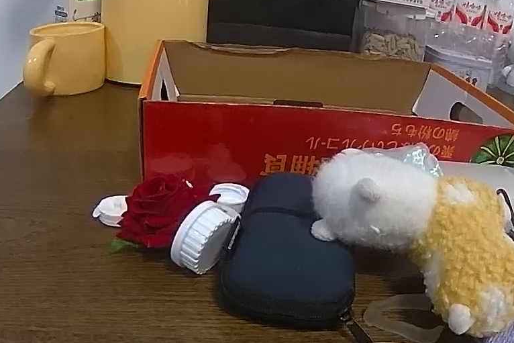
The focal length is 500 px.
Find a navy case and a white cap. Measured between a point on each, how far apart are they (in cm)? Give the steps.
Navy case: at (281, 275), depth ≈ 25.5 cm
White cap: at (203, 233), depth ≈ 26.7 cm
Offset across the image ≈ 4.7 cm
Depth offset = 26.7 − 25.5 = 1.2 cm
Distance = √(offset across the image² + depth offset²) = √(4.7² + 1.2²) = 4.9 cm
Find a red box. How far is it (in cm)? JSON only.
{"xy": [237, 115], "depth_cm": 33.6}
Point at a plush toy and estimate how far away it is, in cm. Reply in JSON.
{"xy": [374, 200], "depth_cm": 25.9}
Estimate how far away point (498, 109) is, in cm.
44.0
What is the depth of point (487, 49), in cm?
79.8
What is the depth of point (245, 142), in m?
0.349
